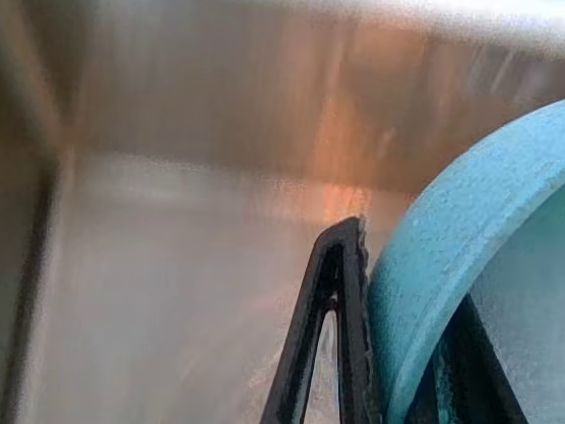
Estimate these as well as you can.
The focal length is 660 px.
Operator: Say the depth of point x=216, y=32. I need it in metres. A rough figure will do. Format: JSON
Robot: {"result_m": 0.32}
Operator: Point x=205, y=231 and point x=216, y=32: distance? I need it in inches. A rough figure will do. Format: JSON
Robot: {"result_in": 6}
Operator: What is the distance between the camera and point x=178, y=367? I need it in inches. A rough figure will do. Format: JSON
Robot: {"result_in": 17}
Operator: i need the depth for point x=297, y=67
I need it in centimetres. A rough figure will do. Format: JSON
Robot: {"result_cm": 34}
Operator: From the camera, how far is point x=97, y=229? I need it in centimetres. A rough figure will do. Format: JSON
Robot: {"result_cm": 44}
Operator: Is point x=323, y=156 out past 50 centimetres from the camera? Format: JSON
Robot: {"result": false}
